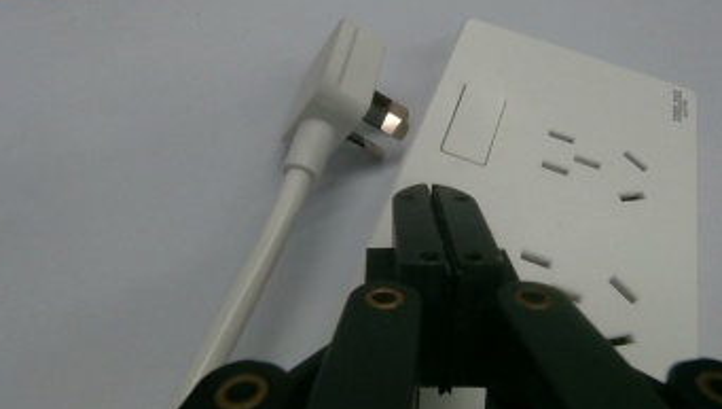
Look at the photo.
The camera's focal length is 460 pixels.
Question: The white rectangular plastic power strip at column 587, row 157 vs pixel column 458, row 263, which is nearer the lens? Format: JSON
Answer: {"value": "pixel column 458, row 263"}

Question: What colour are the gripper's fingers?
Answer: The gripper's fingers are black.

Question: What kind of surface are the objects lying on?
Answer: They are lying on a plain, smooth, pale greyish surface.

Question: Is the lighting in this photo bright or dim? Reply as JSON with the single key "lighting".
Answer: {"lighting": "dim"}

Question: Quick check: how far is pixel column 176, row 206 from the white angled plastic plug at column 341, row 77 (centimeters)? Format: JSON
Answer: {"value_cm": 6.6}

